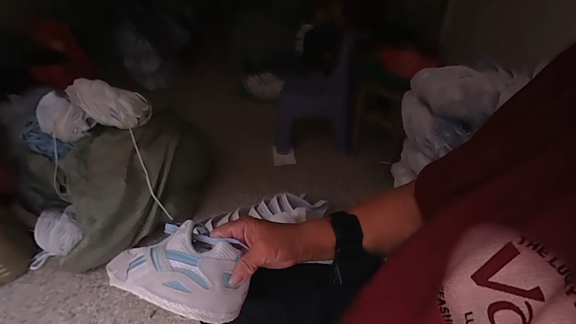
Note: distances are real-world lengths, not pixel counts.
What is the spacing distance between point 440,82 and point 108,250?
3.990 feet

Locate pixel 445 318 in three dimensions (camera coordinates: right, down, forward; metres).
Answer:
(0.123, 0.123, 0.215)

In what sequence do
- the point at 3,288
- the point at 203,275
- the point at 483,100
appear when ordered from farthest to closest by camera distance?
1. the point at 3,288
2. the point at 483,100
3. the point at 203,275

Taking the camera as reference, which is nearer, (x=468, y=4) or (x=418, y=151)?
(x=418, y=151)

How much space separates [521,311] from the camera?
174 millimetres

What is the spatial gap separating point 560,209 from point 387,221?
0.20 m

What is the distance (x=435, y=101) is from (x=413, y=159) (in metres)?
0.23

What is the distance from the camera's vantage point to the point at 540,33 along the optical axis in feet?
2.50

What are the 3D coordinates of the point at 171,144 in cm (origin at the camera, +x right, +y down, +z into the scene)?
(-48.4, -7.4, 113.6)

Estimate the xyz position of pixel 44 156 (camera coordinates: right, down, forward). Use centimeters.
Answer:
(-95.0, -2.0, 106.9)

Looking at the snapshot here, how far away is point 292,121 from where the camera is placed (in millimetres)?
1382

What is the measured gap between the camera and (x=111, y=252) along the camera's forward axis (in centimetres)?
94.6

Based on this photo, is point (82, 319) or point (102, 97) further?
point (102, 97)

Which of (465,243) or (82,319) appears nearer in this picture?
(465,243)

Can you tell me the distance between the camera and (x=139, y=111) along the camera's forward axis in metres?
1.06

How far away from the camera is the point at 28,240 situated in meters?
0.99

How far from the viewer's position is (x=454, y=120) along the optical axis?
86.5 cm

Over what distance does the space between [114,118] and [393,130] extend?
1.14m

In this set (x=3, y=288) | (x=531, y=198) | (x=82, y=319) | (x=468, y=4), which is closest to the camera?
(x=531, y=198)

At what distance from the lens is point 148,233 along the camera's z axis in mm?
1025

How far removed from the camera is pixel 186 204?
3.580 feet

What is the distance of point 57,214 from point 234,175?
0.66m

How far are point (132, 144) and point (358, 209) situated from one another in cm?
96.0
